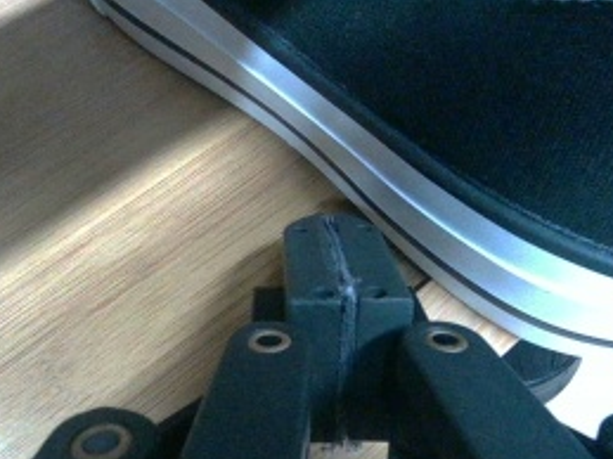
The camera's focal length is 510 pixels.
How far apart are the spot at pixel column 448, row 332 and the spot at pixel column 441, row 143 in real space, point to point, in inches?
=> 1.7 in.
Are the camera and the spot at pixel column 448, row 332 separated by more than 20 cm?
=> No.
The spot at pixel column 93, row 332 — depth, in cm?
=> 11.1 cm.
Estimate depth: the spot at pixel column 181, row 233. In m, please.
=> 0.123 m.
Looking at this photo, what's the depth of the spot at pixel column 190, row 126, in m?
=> 0.138 m.
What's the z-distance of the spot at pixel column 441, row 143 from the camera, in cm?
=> 10.4 cm.
